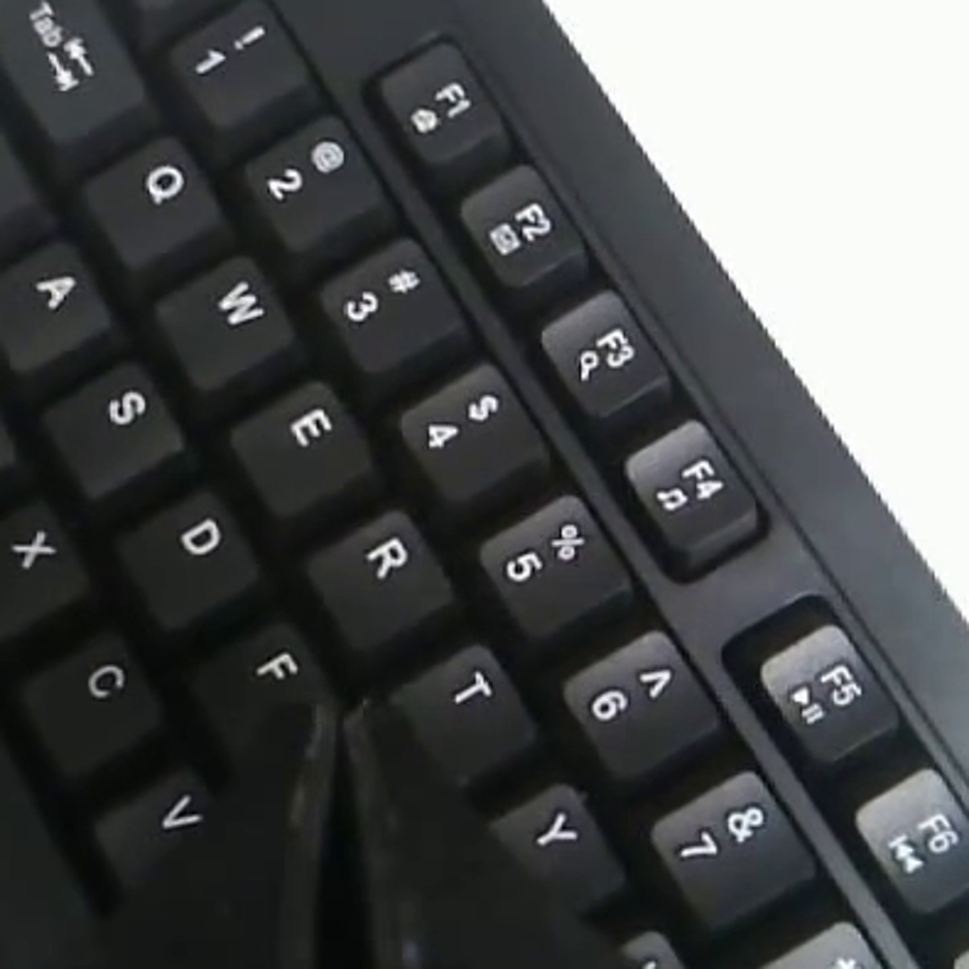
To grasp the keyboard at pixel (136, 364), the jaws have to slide left.
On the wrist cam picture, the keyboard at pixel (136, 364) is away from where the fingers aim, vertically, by 0.038 meters up.
